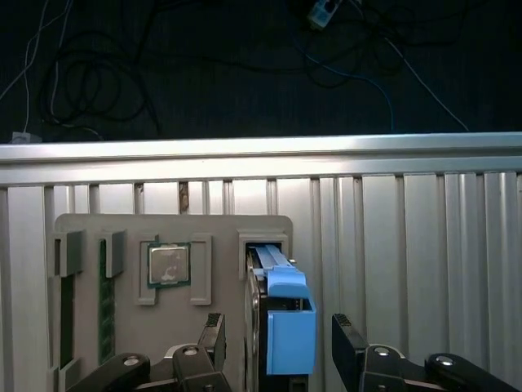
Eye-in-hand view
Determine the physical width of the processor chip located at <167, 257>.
3.2 centimeters
